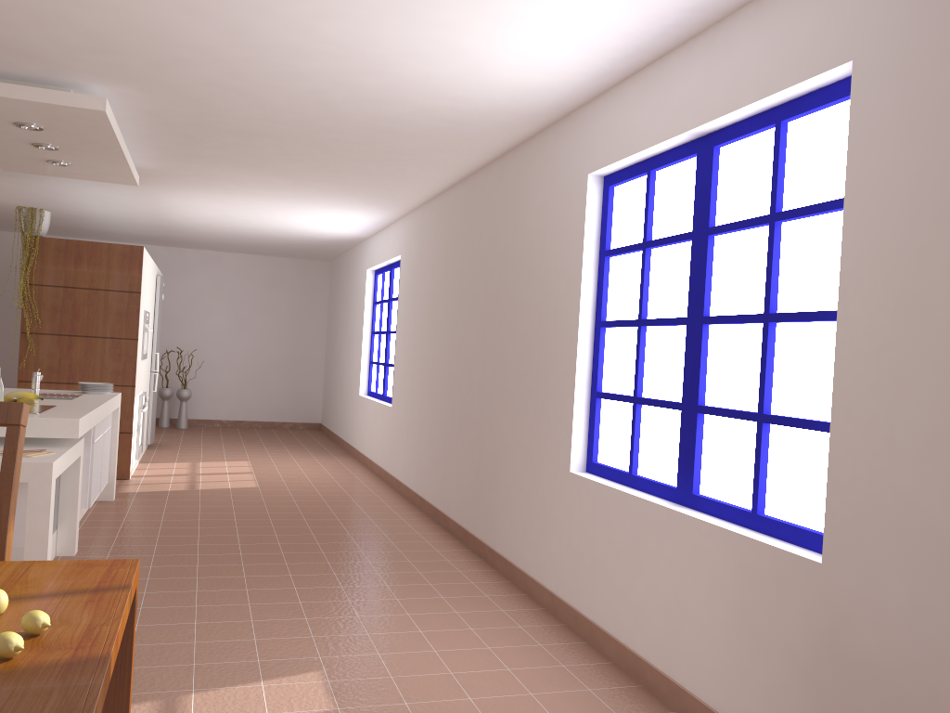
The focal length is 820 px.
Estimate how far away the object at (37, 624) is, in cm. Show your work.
Edge pixels: (21, 622), (51, 622)
Real span: about 4.9 cm
Apparent span = 51 - 21 = 30 px
Distance from the camera = focal length * real span / apparent span = 820 * 4.9 / 30 = 133.9 cm
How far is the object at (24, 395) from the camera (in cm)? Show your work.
Edge pixels: (4, 398), (39, 396)
Real span: about 21.0 cm
Apparent span = sqrt((39 - 4)^2 + (398 - 396)^2) = 35 px
Distance from the camera = focal length * real span / apparent span = 820 * 21.0 / 35 = 492.0 cm
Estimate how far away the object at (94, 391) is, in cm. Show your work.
Edge pixels: (81, 393), (113, 390)
Real span: about 23.3 cm
Apparent span = sqrt((113 - 81)^2 + (393 - 390)^2) = 32 px
Distance from the camera = focal length * real span / apparent span = 820 * 23.3 / 32 = 597.1 cm
